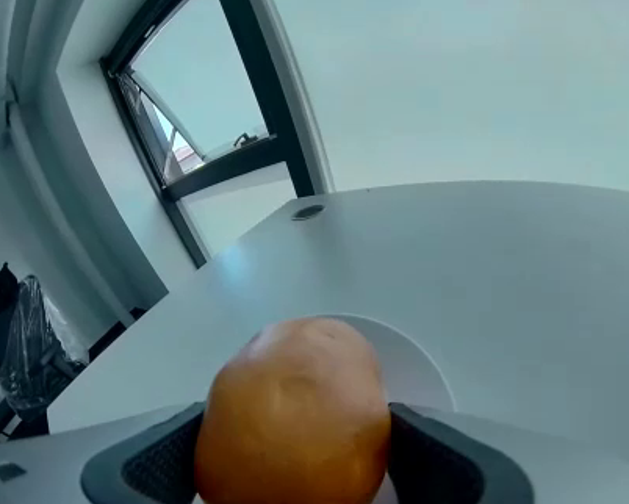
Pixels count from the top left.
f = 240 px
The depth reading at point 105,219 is 105.5 centimetres.
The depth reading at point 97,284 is 124.4 centimetres.
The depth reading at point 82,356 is 119.5 centimetres.
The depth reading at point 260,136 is 83.7 centimetres.
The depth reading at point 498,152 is 57.2 centimetres.
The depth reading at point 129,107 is 91.7 centimetres.
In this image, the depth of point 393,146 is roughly 69.8 centimetres.
